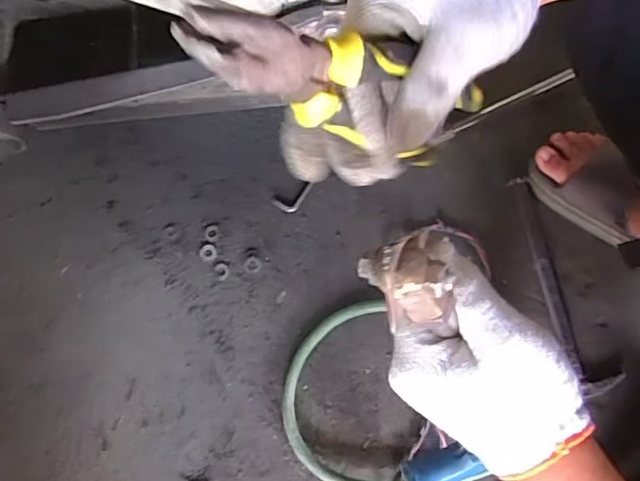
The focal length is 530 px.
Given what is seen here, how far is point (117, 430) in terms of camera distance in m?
0.706

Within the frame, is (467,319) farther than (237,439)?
No

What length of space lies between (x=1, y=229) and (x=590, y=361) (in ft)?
2.806

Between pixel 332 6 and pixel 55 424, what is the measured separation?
64.9cm

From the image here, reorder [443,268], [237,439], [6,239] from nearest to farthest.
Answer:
1. [443,268]
2. [237,439]
3. [6,239]

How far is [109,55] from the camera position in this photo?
883 mm

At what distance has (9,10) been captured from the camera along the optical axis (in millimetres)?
847

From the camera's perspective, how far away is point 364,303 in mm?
732

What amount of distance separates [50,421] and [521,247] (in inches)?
27.09

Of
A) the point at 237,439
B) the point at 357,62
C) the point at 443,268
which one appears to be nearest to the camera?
the point at 443,268

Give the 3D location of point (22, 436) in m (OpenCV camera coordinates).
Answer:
(-0.397, 0.261, 0.712)

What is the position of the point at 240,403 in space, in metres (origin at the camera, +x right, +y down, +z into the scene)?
(-0.106, 0.217, 0.710)

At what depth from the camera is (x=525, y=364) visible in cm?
25.7

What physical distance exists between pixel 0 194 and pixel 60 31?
0.277m

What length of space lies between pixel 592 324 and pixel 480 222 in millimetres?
202

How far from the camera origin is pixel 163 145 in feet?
2.647

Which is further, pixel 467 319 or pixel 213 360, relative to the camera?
pixel 213 360

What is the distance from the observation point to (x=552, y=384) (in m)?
0.261

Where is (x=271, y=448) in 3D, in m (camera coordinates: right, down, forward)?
(-0.063, 0.272, 0.700)

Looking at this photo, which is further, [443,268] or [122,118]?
[122,118]

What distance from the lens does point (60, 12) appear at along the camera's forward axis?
2.801ft

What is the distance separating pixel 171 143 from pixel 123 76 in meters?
0.120

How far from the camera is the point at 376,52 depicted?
25.1 cm
